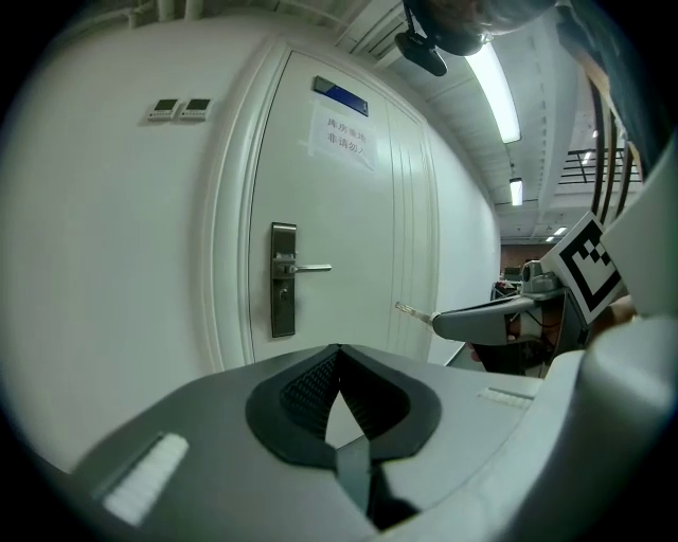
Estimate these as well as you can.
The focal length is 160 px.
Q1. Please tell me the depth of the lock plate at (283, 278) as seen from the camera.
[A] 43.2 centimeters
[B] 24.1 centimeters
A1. A

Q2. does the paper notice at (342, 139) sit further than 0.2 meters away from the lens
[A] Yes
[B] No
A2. A

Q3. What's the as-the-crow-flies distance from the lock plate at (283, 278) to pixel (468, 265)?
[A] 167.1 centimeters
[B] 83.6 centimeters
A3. A

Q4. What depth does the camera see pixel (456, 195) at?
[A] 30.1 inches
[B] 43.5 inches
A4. B

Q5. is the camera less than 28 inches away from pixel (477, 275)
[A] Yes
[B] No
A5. B

